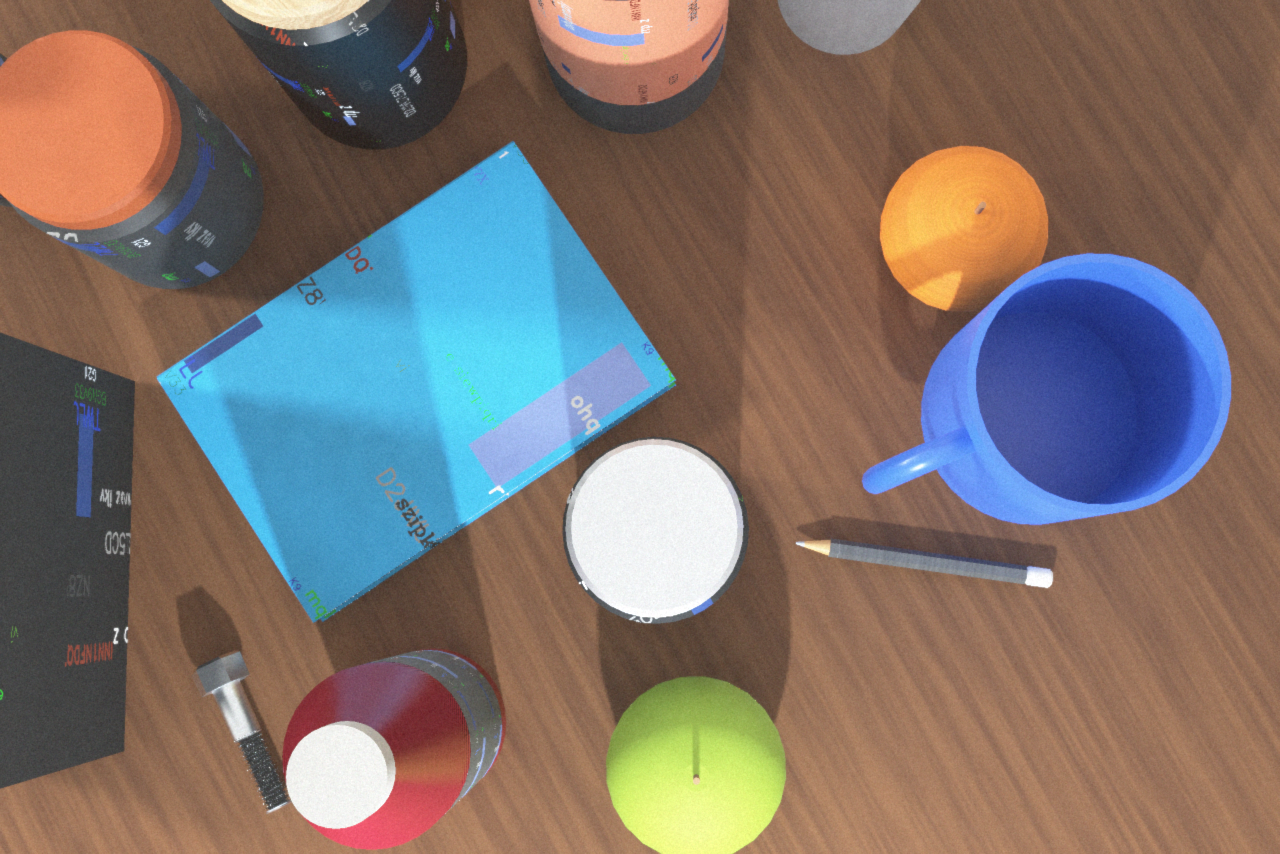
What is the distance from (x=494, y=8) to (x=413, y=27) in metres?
0.111

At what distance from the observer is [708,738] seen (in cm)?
56.4

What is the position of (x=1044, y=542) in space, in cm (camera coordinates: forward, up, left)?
(62.8, -4.7, -16.4)

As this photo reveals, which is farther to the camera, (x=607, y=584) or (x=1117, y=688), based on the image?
(x=1117, y=688)

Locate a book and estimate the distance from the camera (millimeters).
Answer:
[415, 382], 625 millimeters

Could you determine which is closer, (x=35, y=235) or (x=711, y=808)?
(x=711, y=808)

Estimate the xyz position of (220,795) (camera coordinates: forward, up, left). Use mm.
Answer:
(628, -150, 170)

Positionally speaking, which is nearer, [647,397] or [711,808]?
[711,808]

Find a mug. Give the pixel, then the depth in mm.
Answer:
(1072, 395), 629 mm

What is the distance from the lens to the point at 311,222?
0.650 meters

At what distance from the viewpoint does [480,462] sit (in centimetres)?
62.1

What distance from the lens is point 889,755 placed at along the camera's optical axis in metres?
0.621

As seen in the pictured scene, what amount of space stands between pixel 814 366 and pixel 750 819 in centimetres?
18.6

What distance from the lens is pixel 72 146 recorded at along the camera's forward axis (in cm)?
53.7

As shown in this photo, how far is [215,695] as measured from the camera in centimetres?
61.8

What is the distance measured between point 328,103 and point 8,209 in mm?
168

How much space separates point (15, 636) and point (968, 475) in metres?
0.346

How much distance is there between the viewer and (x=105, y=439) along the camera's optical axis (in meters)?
0.612

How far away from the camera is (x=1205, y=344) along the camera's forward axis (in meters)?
0.537
